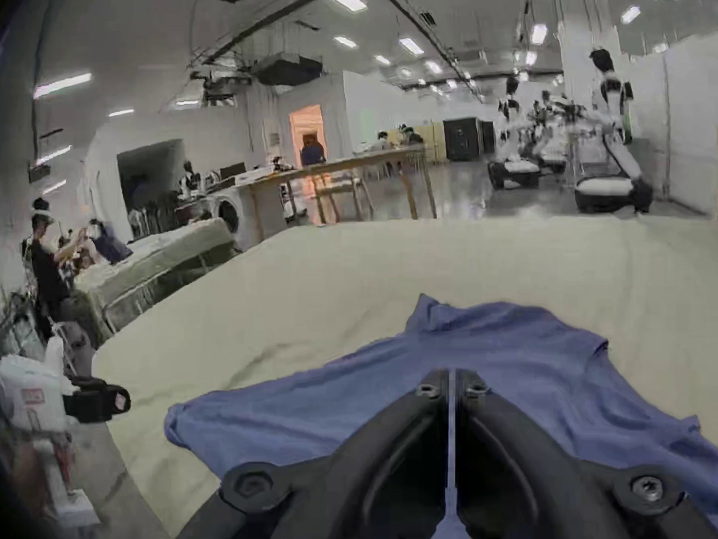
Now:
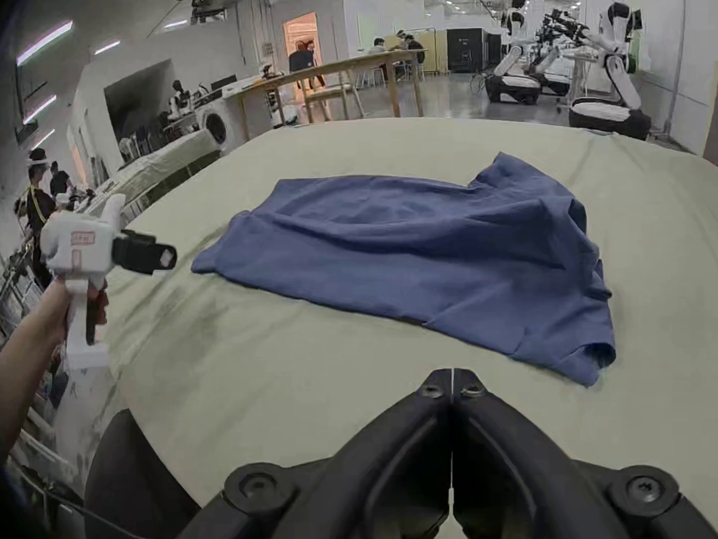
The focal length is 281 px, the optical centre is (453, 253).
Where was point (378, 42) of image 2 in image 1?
[381, 135]
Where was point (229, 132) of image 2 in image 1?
[242, 223]
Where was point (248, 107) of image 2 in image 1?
[261, 201]
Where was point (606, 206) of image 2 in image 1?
[667, 301]
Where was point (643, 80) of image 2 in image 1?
[639, 147]
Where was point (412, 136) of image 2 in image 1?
[453, 242]
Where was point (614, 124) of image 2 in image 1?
[623, 200]
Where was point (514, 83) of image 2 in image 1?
[516, 169]
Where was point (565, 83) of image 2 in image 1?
[561, 160]
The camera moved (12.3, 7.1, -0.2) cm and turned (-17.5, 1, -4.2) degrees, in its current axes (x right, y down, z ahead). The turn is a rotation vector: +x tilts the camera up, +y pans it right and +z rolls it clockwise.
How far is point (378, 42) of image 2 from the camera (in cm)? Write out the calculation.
In image 1: (381, 135)
Lens distortion: too large to triangulate
Depth by eye ≈ 519.8 cm
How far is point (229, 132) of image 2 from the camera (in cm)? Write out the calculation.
In image 1: (242, 223)
Lens distortion: too large to triangulate
Depth by eye ≈ 198.6 cm
